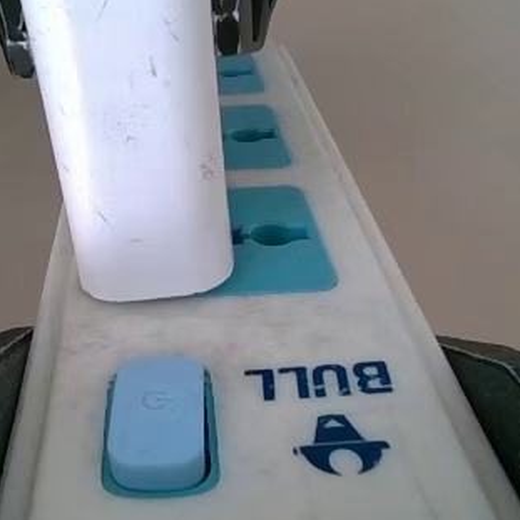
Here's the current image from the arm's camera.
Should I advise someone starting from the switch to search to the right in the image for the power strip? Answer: yes
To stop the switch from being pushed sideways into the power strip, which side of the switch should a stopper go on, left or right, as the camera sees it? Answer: right
